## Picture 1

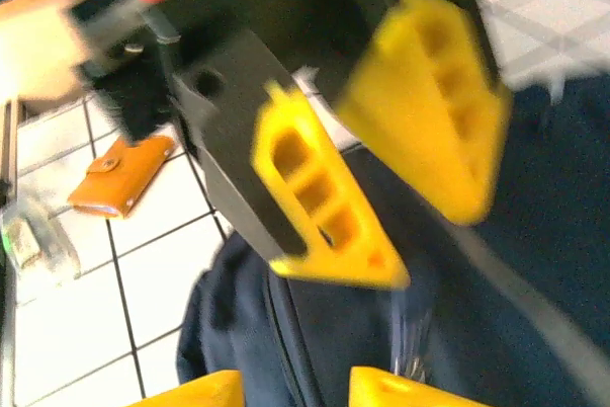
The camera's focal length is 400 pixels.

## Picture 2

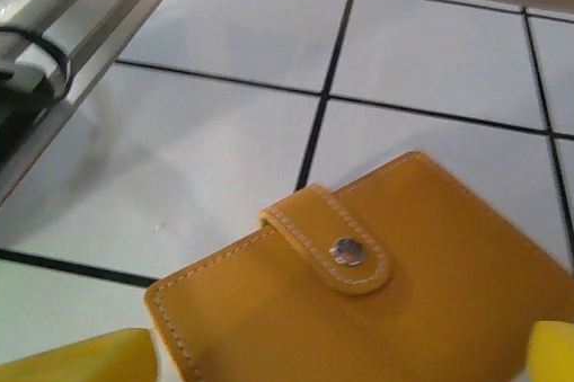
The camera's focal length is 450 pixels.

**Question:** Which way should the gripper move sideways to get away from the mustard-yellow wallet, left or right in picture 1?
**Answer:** right

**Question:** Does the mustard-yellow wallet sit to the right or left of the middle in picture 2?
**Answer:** right

